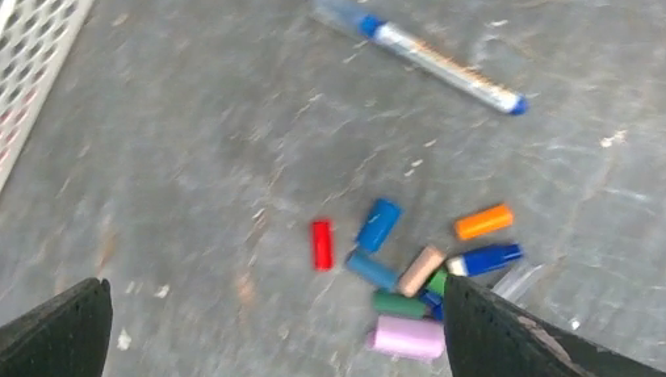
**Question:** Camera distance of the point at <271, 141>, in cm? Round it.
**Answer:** ~35 centimeters

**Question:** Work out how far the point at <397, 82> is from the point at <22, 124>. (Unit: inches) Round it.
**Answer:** ~9 inches

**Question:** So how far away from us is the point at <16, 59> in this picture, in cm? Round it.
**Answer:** ~31 centimeters

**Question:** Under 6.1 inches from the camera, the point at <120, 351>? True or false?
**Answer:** false

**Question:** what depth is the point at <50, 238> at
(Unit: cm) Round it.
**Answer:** ~37 centimeters

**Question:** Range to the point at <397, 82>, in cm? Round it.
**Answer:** ~34 centimeters

